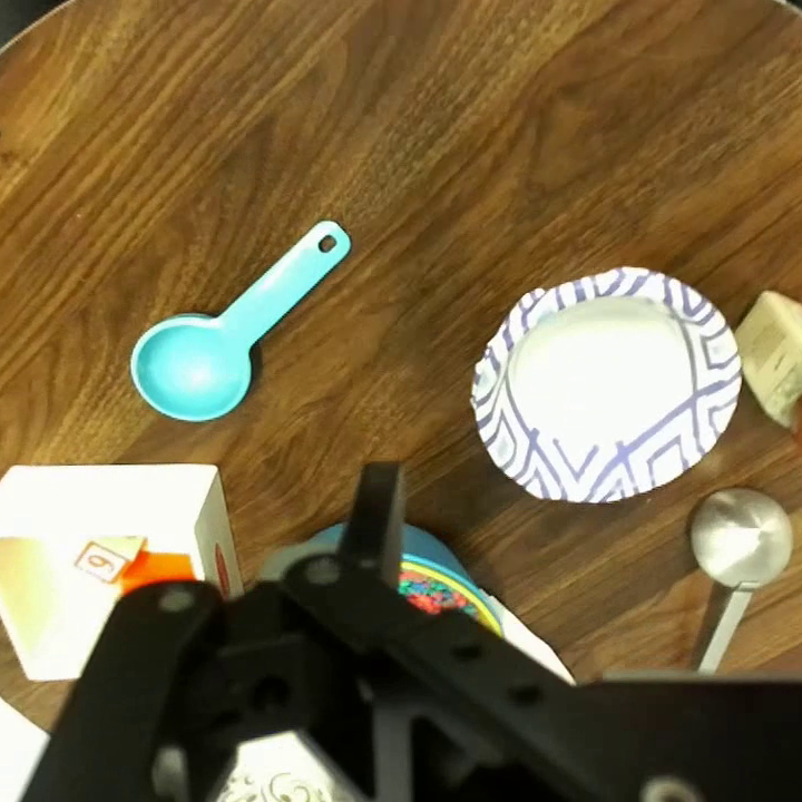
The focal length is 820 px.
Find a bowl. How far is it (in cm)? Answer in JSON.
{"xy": [606, 383], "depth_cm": 48.5}
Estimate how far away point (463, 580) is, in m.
0.496
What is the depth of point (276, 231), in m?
0.445
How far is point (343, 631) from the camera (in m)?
0.102
